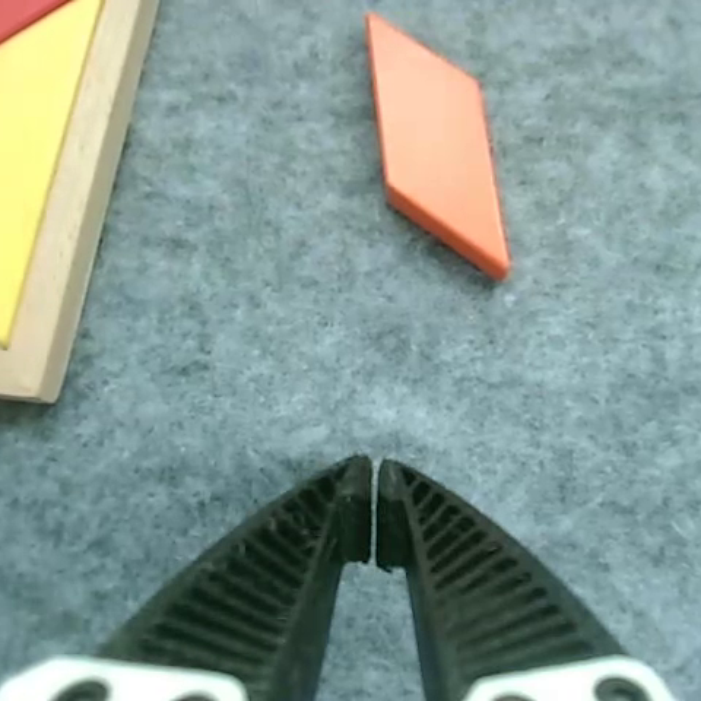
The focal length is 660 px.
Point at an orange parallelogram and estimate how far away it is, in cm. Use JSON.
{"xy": [437, 139], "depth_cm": 15.5}
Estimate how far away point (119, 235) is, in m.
0.16
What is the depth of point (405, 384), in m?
0.15
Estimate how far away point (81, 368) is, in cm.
15.2
